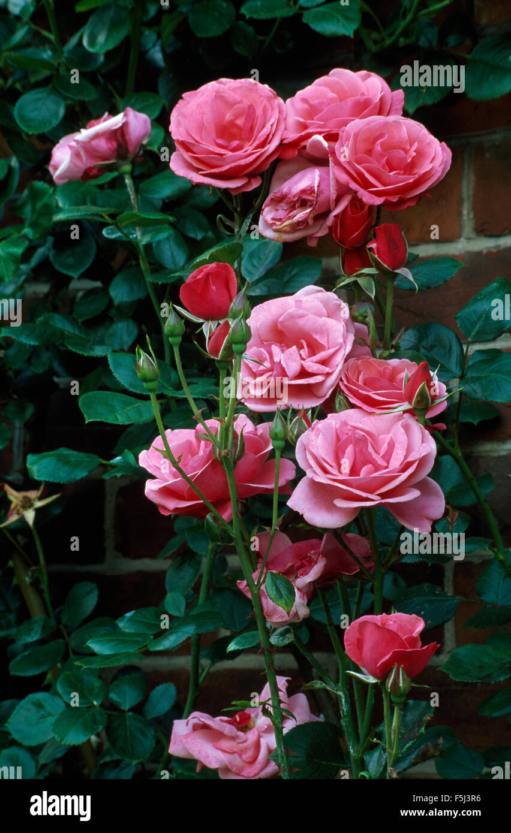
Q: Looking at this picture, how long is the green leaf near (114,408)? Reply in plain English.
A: around 48 mm
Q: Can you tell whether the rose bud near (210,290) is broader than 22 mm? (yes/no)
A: Yes
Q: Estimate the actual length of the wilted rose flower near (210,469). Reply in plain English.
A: About 82 mm, I think.
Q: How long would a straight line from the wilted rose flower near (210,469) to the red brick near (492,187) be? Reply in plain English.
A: The distance is about 381 mm.
